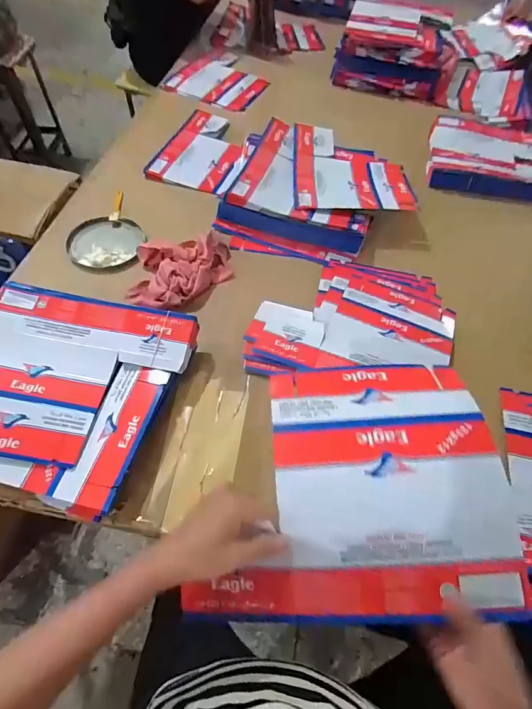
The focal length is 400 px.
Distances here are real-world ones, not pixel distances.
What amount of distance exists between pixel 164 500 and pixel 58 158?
7.162ft

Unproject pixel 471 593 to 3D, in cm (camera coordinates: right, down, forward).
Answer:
(19.7, 23.0, 37.6)

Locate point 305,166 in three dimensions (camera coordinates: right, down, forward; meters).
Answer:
(0.099, -0.467, 1.007)

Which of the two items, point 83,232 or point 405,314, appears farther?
point 83,232

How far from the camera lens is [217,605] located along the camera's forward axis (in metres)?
0.420

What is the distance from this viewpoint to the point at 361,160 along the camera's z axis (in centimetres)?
104.7

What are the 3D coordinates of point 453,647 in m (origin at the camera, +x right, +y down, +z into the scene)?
(0.178, 0.279, 0.371)

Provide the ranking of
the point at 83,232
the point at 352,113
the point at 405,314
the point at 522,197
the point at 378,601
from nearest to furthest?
the point at 378,601
the point at 405,314
the point at 83,232
the point at 522,197
the point at 352,113

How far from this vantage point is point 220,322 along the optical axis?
0.830m

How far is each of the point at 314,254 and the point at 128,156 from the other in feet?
1.864

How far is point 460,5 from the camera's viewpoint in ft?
4.785

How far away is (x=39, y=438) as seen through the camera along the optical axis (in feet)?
2.023

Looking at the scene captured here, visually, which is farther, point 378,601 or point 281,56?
point 281,56

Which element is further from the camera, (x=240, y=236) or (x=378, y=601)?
(x=240, y=236)

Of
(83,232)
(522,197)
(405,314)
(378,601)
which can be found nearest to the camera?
(378,601)

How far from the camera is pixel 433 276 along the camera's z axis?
2.886ft

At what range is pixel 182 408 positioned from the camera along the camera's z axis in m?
0.706

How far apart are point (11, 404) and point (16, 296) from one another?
0.649 feet

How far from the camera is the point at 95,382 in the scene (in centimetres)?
67.5

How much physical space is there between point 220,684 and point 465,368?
62.5cm

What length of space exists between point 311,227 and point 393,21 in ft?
3.031

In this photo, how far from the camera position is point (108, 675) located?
103.8 cm

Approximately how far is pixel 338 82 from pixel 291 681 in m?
1.563
